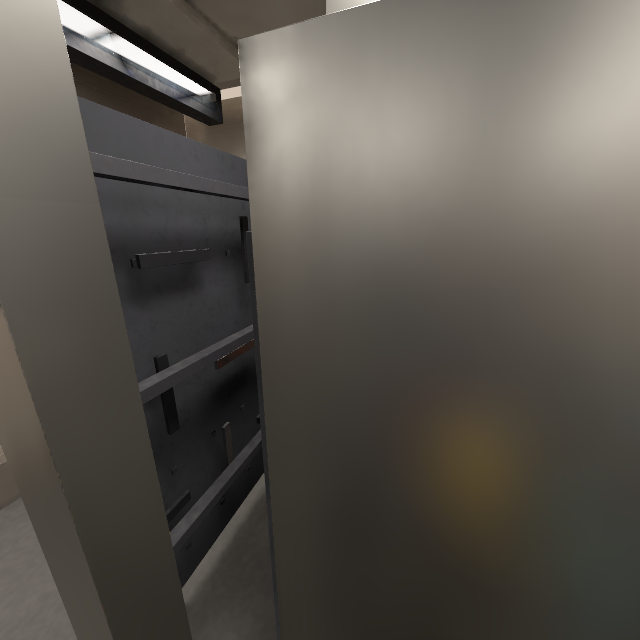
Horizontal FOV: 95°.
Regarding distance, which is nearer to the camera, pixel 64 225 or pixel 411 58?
pixel 411 58

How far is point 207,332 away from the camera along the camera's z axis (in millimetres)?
1519

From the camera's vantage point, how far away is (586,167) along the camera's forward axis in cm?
36.6

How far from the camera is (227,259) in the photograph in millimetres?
1610

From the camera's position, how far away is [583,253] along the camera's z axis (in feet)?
1.282

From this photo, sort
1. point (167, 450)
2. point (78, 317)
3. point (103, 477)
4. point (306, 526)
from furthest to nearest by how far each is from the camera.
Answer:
point (167, 450)
point (306, 526)
point (103, 477)
point (78, 317)

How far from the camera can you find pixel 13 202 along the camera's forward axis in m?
0.388

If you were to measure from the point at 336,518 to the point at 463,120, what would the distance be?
2.676 feet

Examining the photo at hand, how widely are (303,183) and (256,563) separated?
2.243 metres

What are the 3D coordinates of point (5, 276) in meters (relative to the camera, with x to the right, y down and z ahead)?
(-0.421, -0.058, 0.388)

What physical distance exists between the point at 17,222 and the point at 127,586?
72.7cm

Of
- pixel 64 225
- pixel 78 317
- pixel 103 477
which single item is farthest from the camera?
pixel 103 477

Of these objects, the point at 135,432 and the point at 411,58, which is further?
the point at 135,432

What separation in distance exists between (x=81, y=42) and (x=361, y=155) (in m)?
2.447

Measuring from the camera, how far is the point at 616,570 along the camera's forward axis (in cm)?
49.1

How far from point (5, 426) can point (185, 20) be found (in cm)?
274.2

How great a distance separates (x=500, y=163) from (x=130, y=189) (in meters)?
1.188

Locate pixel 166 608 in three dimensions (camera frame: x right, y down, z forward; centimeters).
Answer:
(-38.2, 71.8, 72.1)

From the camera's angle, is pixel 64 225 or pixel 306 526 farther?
pixel 306 526

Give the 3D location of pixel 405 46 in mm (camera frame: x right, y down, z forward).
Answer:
(117, -375, 397)

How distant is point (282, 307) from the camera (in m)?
0.581

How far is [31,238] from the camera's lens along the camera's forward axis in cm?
40.9

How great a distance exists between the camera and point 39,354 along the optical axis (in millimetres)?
431
